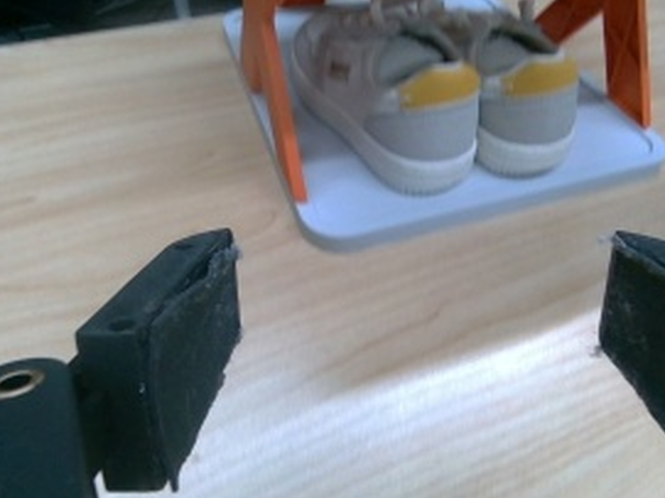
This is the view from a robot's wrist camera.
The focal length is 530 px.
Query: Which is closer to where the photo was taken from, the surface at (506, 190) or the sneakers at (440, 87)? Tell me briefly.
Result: The sneakers at (440, 87), I think.
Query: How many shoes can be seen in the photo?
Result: There are two shoes.
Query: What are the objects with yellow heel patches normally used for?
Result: They are worn on the feet for walking.
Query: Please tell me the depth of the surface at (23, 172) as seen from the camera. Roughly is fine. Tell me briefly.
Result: Roughly 12 in.
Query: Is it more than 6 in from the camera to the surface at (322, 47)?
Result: Yes
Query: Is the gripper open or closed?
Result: It is open.
